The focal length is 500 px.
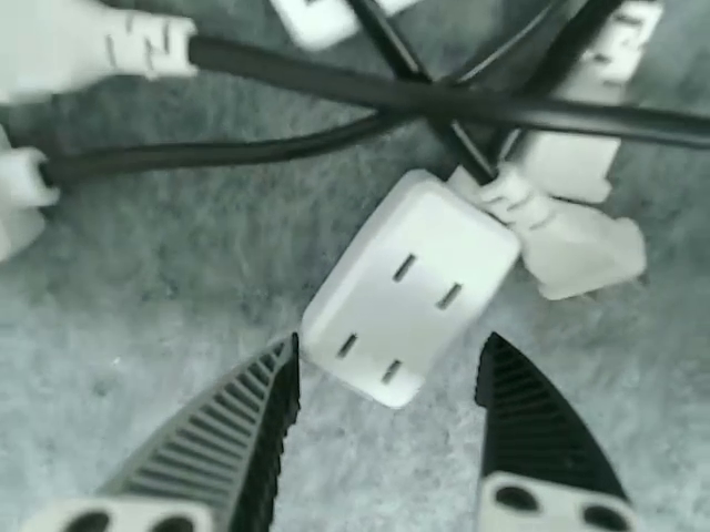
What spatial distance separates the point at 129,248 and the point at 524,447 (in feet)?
0.31

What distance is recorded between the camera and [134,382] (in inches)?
5.34

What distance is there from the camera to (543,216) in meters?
0.11

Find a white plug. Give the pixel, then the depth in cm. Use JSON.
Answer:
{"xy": [577, 249], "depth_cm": 11.5}

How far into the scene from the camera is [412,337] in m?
0.12

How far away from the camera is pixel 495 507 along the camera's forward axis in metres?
0.07

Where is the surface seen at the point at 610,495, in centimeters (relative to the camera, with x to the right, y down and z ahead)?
(3.9, 3.4, 7.5)

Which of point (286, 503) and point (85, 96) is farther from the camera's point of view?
point (286, 503)

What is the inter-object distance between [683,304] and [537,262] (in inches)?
1.92

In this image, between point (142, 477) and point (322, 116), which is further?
point (322, 116)

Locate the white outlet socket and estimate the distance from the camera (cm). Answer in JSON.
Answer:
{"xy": [412, 284], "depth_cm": 11.1}

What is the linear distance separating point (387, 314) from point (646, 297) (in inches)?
2.70

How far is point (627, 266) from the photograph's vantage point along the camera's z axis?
118 millimetres

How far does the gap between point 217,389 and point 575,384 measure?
9.7 centimetres

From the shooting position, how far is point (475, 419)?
0.475 feet

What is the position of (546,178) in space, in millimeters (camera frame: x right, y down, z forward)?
(43, -18, 107)

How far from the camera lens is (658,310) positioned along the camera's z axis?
13.2cm

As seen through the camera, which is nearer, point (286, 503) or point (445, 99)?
point (445, 99)

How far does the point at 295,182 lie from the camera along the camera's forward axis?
11.7 cm
